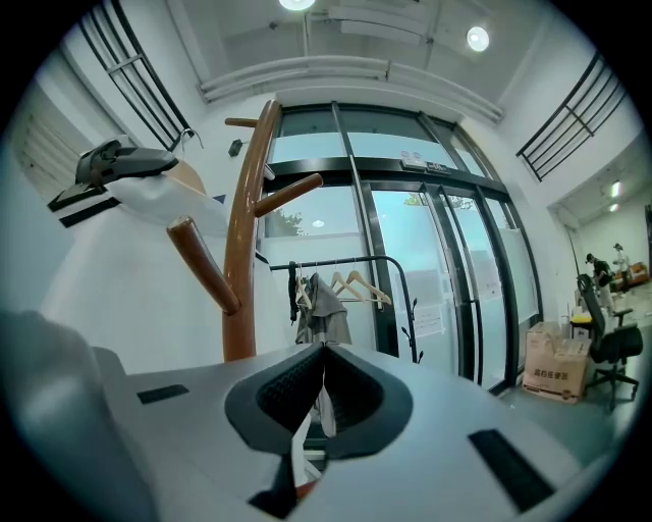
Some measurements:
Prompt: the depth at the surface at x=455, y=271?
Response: It's about 1.146 m away.

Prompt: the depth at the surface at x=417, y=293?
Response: It's about 1.134 m away.

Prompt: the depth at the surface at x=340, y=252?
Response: It's about 1.260 m away.

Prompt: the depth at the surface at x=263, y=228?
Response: It's about 1.299 m away.

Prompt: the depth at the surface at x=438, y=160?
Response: It's about 1.534 m away.

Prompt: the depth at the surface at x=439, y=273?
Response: It's about 1.178 m away.

